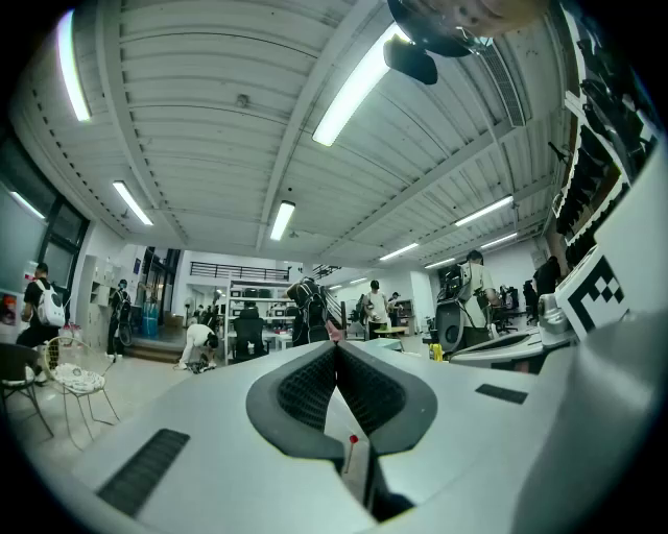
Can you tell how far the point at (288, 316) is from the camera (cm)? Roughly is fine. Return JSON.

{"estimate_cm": 385}

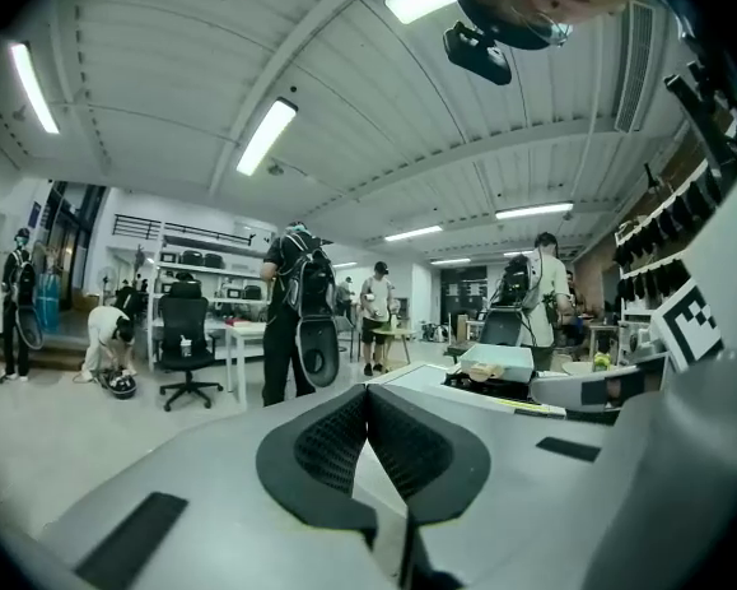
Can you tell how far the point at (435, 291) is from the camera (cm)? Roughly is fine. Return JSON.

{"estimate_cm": 630}

